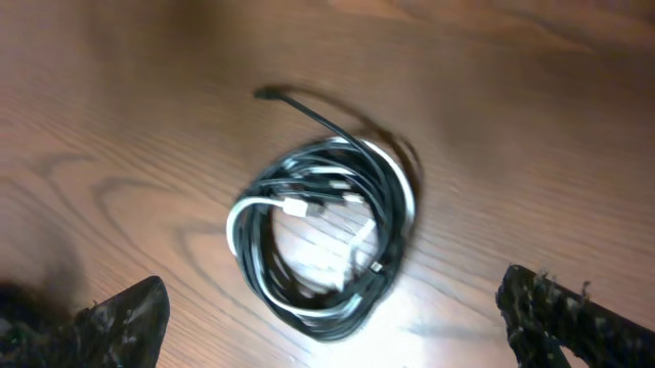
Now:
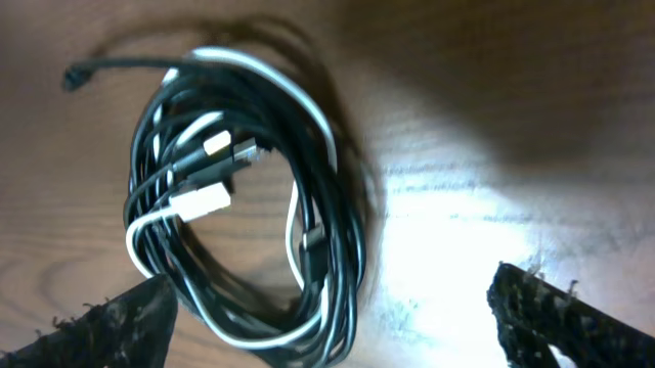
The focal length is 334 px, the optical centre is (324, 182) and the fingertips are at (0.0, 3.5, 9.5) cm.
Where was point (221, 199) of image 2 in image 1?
[311, 213]
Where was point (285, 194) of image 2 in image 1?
[355, 232]
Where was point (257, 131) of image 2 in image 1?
[366, 193]
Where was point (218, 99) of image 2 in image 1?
[357, 166]
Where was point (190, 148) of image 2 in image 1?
[319, 178]
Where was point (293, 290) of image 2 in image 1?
[320, 287]
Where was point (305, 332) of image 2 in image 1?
[318, 317]
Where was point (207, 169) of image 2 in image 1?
[320, 194]
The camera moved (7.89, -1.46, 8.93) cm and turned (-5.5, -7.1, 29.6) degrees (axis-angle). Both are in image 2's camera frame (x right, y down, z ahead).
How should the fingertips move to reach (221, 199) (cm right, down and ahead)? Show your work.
Match in image 1: (311, 213)
Lens distortion: small
Corrected for the turn = (311, 213) rotated by (5.5, 7.1, -29.6) degrees = (360, 174)
Shift in x = 360 - 221 = 139 px
Pixels from centre = 360 - 324 = 36 px
Depth = (focal length * move right - pixels from centre * move ahead) / shift = (334 * 7.89 - 36 * 8.93) / 139 = (2635.26 - 321.48) / 139 = 2313.78 / 139 = 16.6 cm
Right of the camera = (x - centre x) * depth / focal length = (221 - 324) * 16.6 / 334 = -5.1 cm
Down from the camera = (y - centre y) * depth / focal length = (199 - 182) * 16.6 / 334 = 0.8 cm
From the fingertips = (right, down, depth) - fingertips = (-5.1, 0.8, 16.6) - (0.0, 3.5, 9.5) = (-5.1, -2.7, 7.1) cm
Between the fingers? no
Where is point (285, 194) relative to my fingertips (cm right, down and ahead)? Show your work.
Match in image 1: (355, 232)
Lens distortion: small
Corrected for the turn = (355, 232) rotated by (5.5, 7.1, -29.6) degrees = (408, 169)
Shift in x = 408 - 285 = 123 px
Pixels from centre = 408 - 324 = 84 px
Depth = (focal length * move right - pixels from centre * move ahead) / shift = (334 * 7.89 - 84 * 8.93) / 123 = (2635.26 - 750.12) / 123 = 1885.14 / 123 = 15.3 cm
Right of the camera = (x - centre x) * depth / focal length = (285 - 324) * 15.3 / 334 = -1.8 cm
Down from the camera = (y - centre y) * depth / focal length = (194 - 182) * 15.3 / 334 = 0.5 cm
From the fingertips = (right, down, depth) - fingertips = (-1.8, 0.5, 15.3) - (0.0, 3.5, 9.5) = (-1.8, -3.0, 5.8) cm
Between the fingers? no
